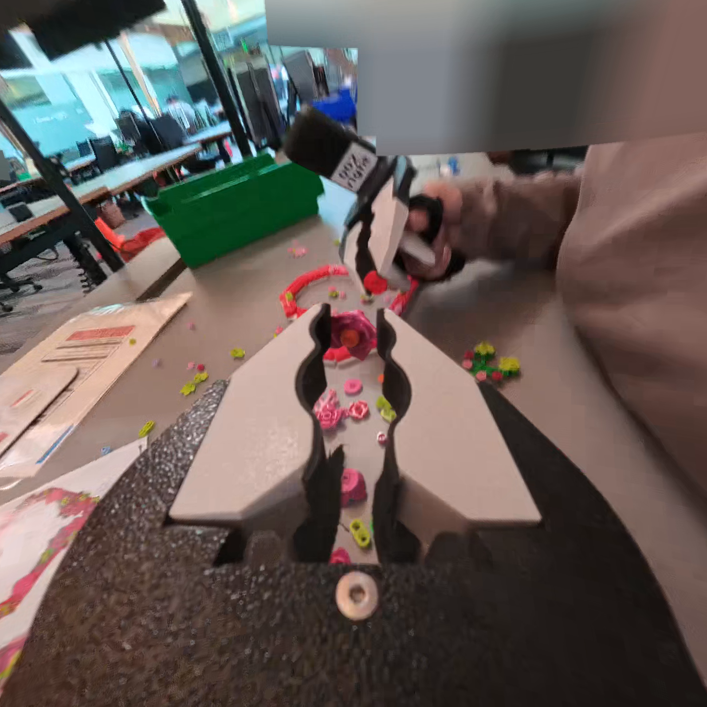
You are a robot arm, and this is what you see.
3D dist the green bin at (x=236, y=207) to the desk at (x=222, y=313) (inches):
9.3
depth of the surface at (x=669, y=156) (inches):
7.8
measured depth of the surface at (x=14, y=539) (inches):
10.3
